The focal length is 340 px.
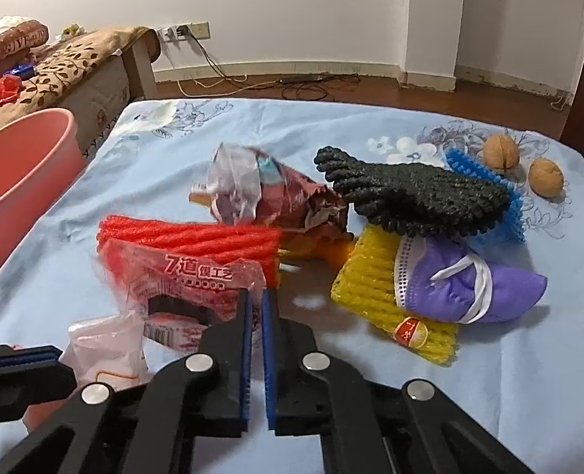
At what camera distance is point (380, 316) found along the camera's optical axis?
0.508 feet

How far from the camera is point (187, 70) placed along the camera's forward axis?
1591 millimetres

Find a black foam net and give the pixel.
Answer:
[424, 193]

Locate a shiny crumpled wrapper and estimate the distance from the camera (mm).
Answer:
(255, 188), 147 mm

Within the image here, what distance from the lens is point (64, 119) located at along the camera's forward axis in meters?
0.301

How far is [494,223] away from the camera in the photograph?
0.137 meters

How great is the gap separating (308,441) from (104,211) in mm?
223

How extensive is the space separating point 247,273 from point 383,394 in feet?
0.235

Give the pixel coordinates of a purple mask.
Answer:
(477, 285)

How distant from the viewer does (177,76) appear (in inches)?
63.66

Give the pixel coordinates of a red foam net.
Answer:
(195, 234)

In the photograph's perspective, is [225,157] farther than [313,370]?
Yes

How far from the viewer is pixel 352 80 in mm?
1549

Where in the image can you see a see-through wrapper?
(195, 280)

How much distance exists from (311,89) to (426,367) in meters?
1.528

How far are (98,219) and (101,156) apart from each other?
0.284ft

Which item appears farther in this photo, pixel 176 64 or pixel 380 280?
pixel 176 64

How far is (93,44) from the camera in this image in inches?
25.45

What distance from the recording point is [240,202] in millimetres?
147

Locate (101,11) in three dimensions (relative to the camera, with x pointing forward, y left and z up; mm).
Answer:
(1313, 1026, 1243)

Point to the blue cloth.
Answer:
[532,389]

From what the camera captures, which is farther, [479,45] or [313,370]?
[479,45]

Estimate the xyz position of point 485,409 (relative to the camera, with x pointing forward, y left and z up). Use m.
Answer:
(0.137, -0.103, -0.091)
